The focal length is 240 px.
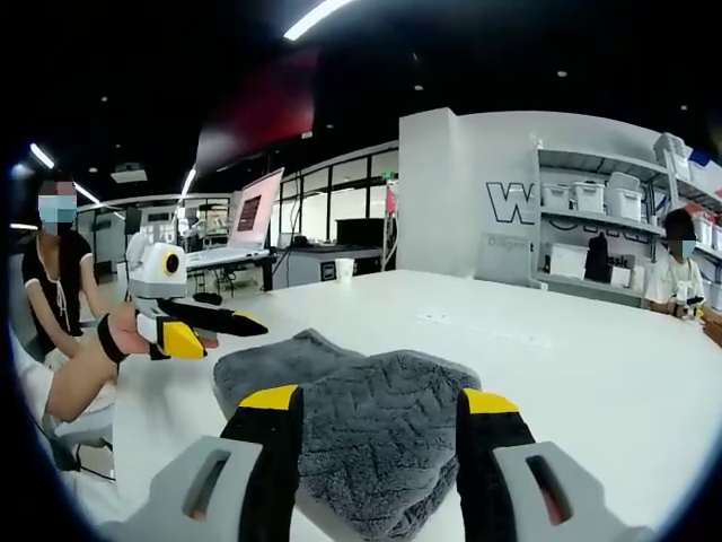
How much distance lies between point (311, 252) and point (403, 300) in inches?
73.23

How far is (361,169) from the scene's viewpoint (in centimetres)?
391.8

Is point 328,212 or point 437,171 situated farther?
point 328,212

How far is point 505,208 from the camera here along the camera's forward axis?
2.243 metres

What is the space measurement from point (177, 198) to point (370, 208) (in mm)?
5305

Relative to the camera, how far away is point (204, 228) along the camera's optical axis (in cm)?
361.6

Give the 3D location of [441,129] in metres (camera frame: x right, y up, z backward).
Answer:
(0.774, 1.773, -2.261)

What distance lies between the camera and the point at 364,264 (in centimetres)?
276.0

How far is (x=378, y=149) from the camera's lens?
3.602 metres

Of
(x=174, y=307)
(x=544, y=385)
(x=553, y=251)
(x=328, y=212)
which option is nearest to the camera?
(x=174, y=307)

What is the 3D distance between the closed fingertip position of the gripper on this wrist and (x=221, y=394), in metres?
0.216

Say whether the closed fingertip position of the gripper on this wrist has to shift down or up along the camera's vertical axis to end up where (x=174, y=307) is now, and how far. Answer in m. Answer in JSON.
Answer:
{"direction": "up", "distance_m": 0.026}

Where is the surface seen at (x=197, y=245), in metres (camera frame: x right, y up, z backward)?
(-4.058, 0.858, -4.334)

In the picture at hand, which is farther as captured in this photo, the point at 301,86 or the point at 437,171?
the point at 437,171

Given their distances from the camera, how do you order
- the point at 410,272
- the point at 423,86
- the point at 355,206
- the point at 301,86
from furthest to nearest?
1. the point at 355,206
2. the point at 423,86
3. the point at 410,272
4. the point at 301,86

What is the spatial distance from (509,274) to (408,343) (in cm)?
168.3

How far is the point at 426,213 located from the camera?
256.8 cm

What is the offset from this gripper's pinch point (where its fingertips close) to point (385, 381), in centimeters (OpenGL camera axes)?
(-0.3, -2.3, -5.2)

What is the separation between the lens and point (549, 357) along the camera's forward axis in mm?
306

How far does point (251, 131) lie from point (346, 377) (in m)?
0.722

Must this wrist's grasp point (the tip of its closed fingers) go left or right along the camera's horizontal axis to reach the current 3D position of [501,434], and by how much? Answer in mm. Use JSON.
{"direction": "right", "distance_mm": 33}

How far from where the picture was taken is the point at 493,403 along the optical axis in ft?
0.273

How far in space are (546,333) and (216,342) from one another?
0.585 m

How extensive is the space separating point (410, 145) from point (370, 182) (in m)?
1.382

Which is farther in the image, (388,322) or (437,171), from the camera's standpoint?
(437,171)

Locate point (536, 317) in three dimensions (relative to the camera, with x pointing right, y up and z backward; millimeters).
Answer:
(411, -89, -501)

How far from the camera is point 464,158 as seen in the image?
2.376 meters
